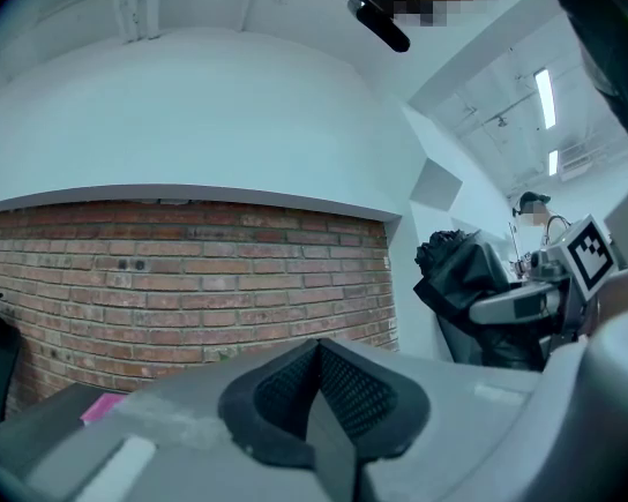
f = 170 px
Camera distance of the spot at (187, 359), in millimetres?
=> 426
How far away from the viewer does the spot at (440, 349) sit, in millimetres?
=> 605
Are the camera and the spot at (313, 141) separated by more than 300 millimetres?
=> yes
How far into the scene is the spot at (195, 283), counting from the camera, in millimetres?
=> 493
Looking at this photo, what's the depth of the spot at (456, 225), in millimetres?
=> 922
